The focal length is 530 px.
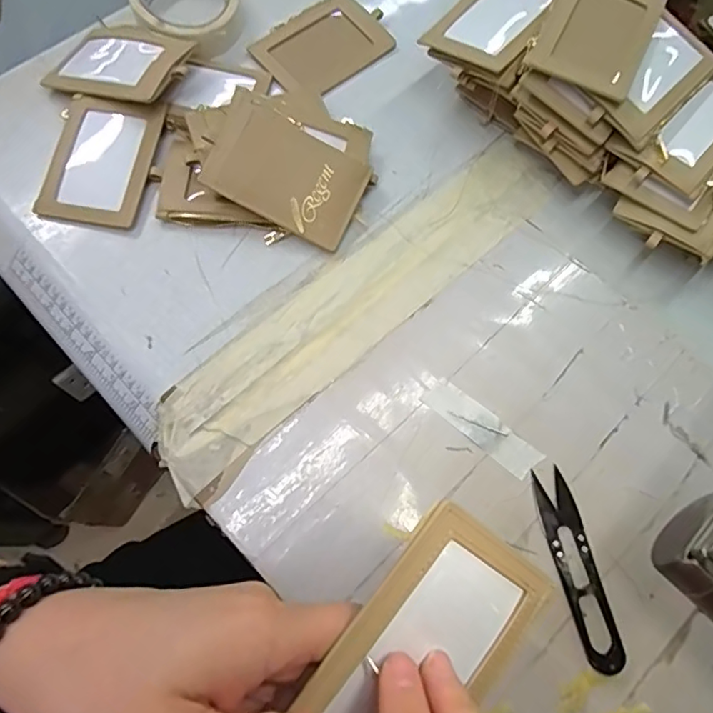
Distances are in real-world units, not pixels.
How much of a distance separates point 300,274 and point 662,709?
0.359 m

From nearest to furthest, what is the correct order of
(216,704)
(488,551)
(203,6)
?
(216,704)
(488,551)
(203,6)

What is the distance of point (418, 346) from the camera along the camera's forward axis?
0.385m

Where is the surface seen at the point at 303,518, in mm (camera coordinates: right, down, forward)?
(-34, 105, 346)

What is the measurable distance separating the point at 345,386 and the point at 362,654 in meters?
0.197

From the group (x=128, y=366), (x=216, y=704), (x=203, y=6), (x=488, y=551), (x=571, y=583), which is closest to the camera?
(x=216, y=704)

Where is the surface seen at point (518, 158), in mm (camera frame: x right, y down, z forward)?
(134, -164, 441)

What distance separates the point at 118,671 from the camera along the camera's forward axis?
17.2 cm

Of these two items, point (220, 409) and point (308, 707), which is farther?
point (220, 409)

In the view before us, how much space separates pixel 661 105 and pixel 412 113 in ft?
0.615

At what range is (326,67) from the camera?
45.9cm

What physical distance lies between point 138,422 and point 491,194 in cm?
32.0

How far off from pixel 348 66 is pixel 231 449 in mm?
340

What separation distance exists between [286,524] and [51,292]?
239 mm

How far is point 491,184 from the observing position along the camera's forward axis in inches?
17.07

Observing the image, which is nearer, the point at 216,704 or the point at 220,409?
the point at 216,704

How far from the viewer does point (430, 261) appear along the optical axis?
0.407 metres

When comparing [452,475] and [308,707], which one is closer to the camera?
[308,707]

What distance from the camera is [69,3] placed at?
638 mm

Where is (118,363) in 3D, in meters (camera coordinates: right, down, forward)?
(-0.166, 0.005, 0.372)

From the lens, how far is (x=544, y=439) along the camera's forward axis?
0.365 metres

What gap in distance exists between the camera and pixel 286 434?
360 mm

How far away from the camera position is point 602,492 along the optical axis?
356 mm
